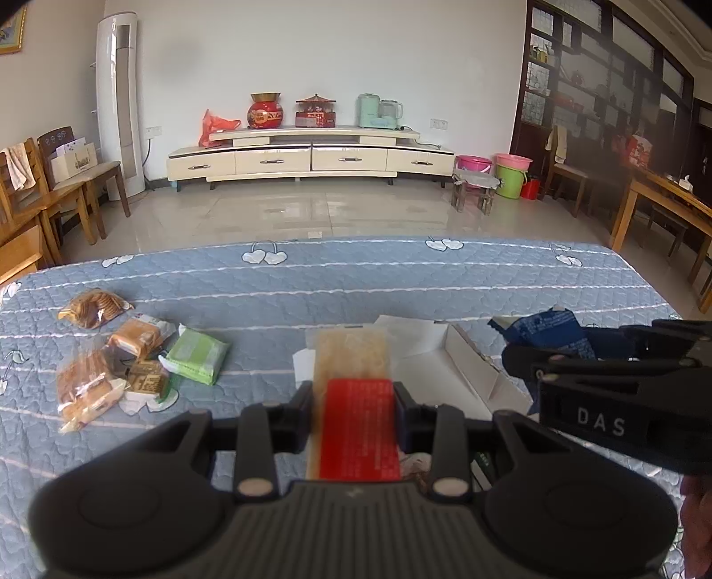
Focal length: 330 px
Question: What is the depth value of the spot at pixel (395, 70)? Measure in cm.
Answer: 197.0 centimetres.

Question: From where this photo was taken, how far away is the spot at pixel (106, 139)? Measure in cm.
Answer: 161.0 centimetres.

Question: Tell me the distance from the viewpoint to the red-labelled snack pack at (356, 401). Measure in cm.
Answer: 12.1 centimetres.

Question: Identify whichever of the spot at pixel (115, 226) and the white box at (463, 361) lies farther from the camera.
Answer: The spot at pixel (115, 226).

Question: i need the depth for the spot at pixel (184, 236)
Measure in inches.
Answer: 63.0 inches.

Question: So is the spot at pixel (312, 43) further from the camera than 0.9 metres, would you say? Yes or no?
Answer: Yes.

